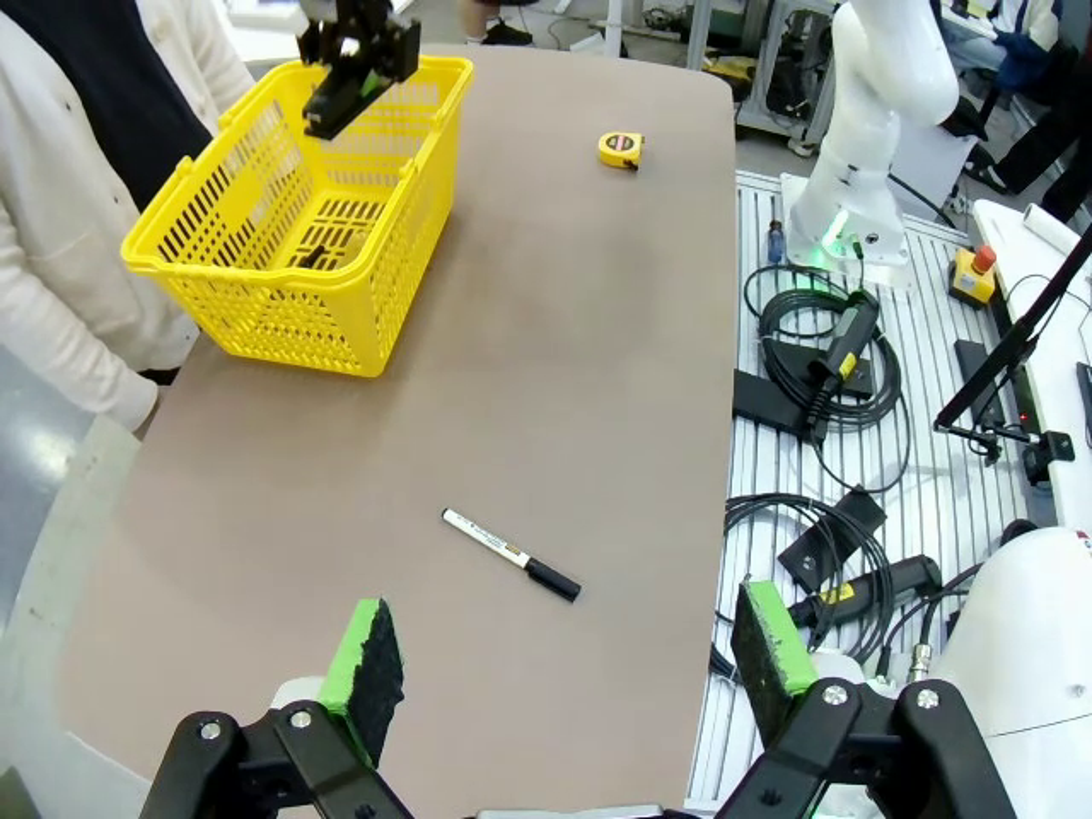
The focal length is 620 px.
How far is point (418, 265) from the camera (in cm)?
63.6
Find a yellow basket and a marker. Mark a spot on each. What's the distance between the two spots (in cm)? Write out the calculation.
Yellow basket: at (229, 238), depth ≈ 59.5 cm
Marker: at (555, 580), depth ≈ 49.9 cm
Gap in the image plane ≈ 48.2 cm
Depth gap = 59.5 − 49.9 = 9.6 cm
Total distance = √(gap in the image plane² + depth gap²) = √(48.2² + 9.6²) = 49.1 cm
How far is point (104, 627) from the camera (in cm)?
46.6
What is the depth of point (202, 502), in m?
0.537
